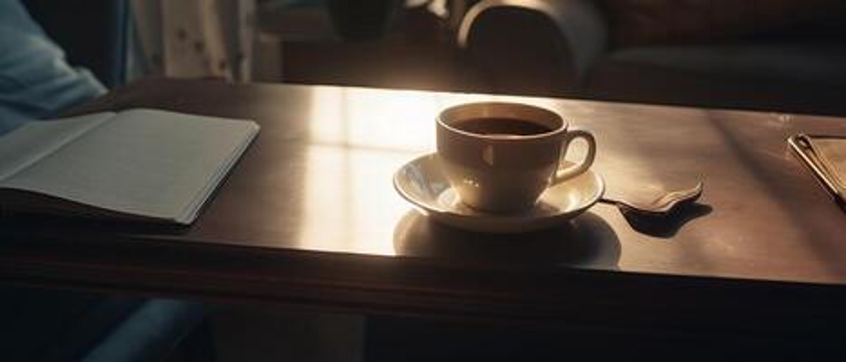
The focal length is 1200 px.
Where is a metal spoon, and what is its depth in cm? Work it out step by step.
Pixel: (658, 203)
Edges: (600, 201), (701, 192)
Span in pixels = sqrt((701 - 600)^2 + (201 - 192)^2) = 101 px
Real span ≈ 7.8 cm
Distance from the camera = focal length * real span / span in pixels = 1200 * 7.8 / 101 = 92.7 cm
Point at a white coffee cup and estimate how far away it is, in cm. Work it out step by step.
Pixel: (506, 152)
Edges: (437, 149), (595, 156)
Span in pixels = sqrt((595 - 437)^2 + (156 - 149)^2) = 158 px
Real span ≈ 11.2 cm
Distance from the camera = focal length * real span / span in pixels = 1200 * 11.2 / 158 = 85.1 cm
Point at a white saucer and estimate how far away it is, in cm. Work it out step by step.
Pixel: (466, 218)
Edges: (397, 190), (598, 200)
Span in pixels = sqrt((598 - 397)^2 + (200 - 190)^2) = 201 px
Real span ≈ 15.1 cm
Distance from the camera = focal length * real span / span in pixels = 1200 * 15.1 / 201 = 90.1 cm
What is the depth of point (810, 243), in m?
0.88
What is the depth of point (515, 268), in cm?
82.3
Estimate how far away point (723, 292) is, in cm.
82.6
